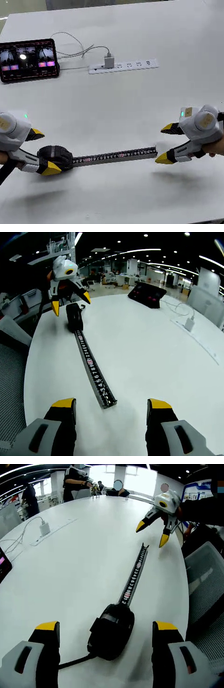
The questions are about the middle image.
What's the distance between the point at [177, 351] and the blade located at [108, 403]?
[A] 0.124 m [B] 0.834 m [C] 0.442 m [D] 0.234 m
D
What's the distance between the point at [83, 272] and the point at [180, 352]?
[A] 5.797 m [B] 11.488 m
A
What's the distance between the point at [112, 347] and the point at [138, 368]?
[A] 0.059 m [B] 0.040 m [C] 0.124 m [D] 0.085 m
D
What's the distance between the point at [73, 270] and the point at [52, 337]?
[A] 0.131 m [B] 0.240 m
B
